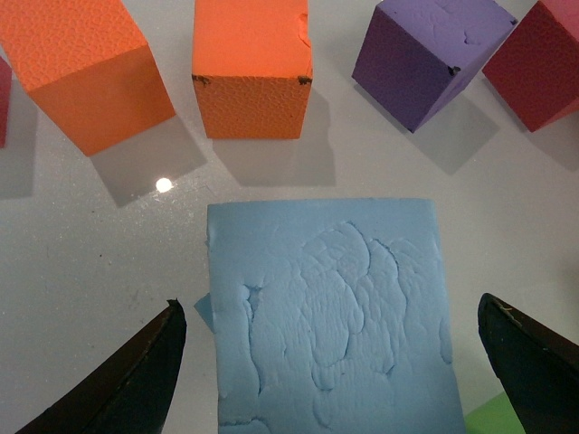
Question: From this vantage point, how far off is the point at (543, 275)?
A) 34.8 cm B) 22.2 cm
Answer: B

Question: the camera and the point at (232, 416) less than 3.2 cm apart?
A) No B) Yes
Answer: A

Question: Tell me how far into the scene the point at (352, 174) sits, measured from the camera.
A) 42.7 cm B) 23.3 cm
Answer: B

Question: Is the point at (112, 403) nearer than 10 cm to the camera or not?
A) Yes B) No
Answer: A

